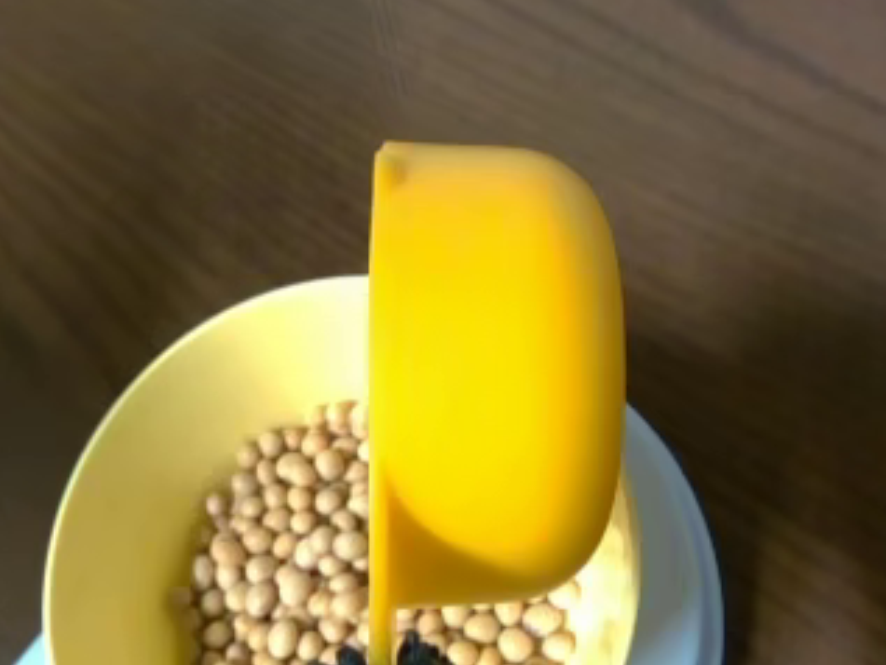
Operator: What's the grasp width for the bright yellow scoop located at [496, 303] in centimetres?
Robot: That'd be about 2.9 centimeters.
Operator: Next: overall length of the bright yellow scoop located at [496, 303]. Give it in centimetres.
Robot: 5.6 centimeters or so.
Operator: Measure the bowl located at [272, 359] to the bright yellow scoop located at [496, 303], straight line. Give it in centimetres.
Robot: About 11.1 centimeters.
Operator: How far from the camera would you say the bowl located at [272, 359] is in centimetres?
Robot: Close to 20.7 centimeters.
